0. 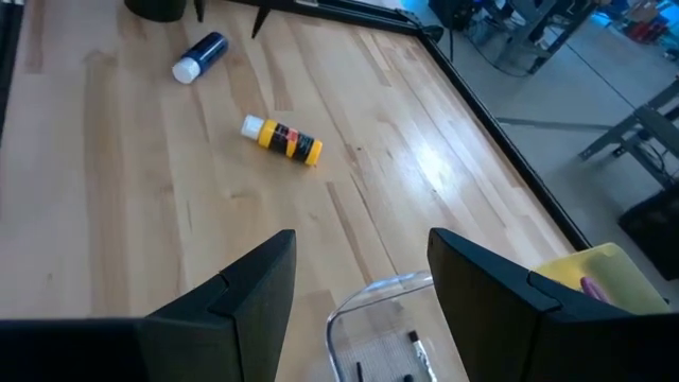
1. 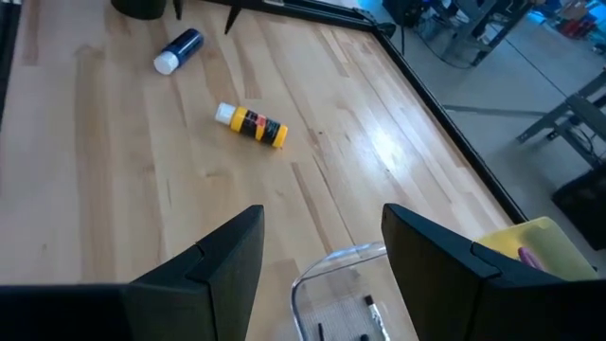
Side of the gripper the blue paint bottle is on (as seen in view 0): left
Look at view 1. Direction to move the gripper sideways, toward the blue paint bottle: left.
